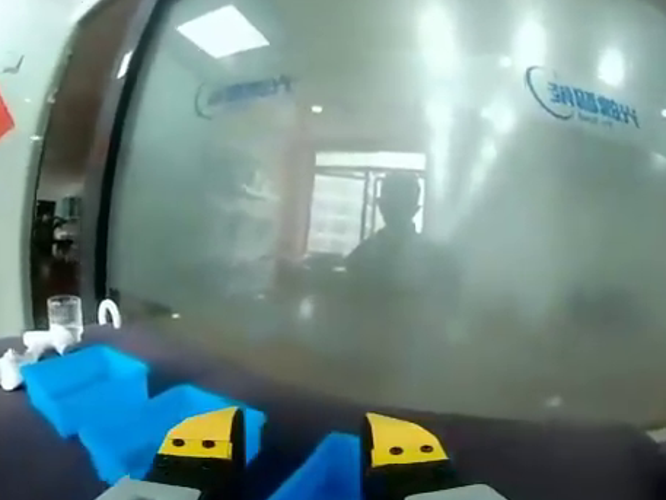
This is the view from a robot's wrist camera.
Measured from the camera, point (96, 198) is 626 mm away.
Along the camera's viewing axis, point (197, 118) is 572 mm out.
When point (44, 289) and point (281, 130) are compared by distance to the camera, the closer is point (281, 130).
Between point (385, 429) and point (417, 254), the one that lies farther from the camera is point (417, 254).
